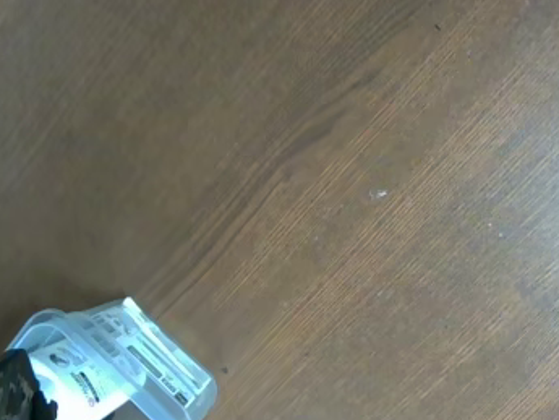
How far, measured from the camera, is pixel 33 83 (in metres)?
0.439

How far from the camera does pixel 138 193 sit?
16.68 inches

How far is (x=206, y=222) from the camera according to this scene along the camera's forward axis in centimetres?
41.2

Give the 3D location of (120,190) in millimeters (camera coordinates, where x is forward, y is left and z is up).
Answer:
(427, 128, 16)

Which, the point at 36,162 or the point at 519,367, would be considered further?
the point at 36,162

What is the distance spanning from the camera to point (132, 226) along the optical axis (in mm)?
427

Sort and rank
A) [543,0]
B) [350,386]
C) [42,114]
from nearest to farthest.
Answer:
[543,0] < [350,386] < [42,114]

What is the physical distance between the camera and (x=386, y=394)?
15.40 inches

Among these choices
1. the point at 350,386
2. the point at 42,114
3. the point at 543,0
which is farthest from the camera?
the point at 42,114

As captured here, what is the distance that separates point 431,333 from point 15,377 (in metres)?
0.337

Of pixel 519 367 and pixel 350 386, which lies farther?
pixel 350 386

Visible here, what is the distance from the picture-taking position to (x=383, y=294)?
386 mm

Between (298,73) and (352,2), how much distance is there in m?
0.064

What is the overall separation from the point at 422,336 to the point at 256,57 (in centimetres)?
23.9

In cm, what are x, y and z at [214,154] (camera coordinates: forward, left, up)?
(40.7, 5.0, 4.3)

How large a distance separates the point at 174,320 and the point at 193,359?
0.112 ft

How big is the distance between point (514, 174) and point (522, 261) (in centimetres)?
6.1

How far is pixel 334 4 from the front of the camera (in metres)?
0.378

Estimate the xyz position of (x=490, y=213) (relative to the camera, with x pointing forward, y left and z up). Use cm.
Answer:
(36.5, -14.7, -0.2)

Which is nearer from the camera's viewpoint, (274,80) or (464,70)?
(464,70)

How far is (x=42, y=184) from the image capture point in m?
0.443

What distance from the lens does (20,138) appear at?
0.445 meters

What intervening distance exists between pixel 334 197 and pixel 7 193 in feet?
0.923
